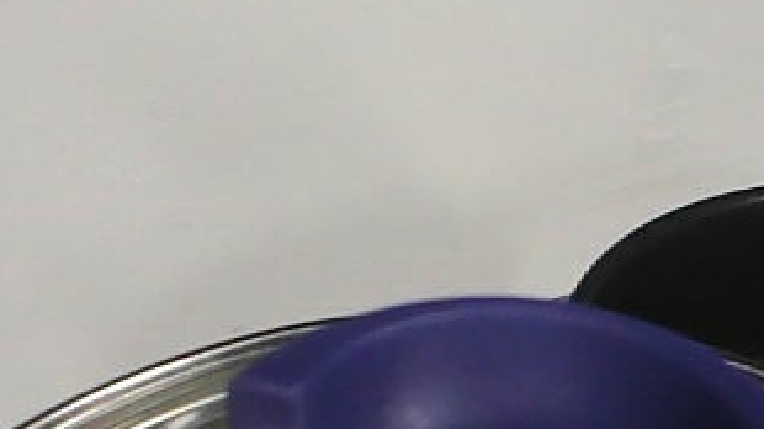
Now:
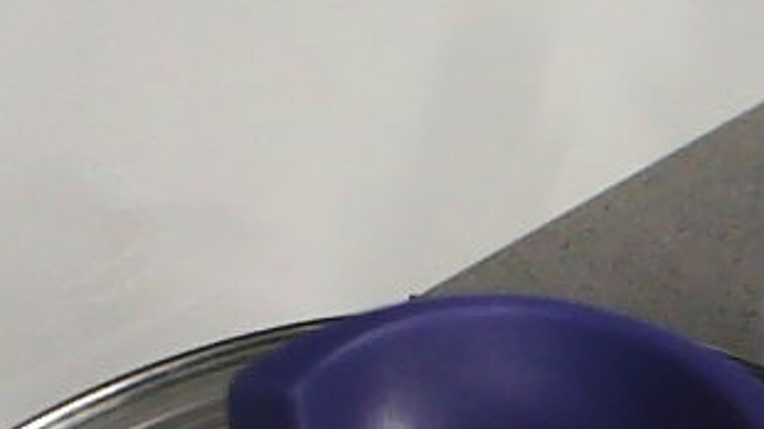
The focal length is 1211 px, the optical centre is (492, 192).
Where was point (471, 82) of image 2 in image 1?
out of view
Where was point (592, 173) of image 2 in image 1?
out of view
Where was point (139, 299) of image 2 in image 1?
[675, 148]
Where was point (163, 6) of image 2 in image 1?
out of view
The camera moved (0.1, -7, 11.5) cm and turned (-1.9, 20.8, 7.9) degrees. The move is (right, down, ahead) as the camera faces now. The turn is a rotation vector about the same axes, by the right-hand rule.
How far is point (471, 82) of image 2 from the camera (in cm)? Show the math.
In image 1: out of view, so can't triangulate
Depth by eye ≈ 49.3 cm
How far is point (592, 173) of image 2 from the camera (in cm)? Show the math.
In image 1: out of view, so can't triangulate
Depth by eye ≈ 59.9 cm
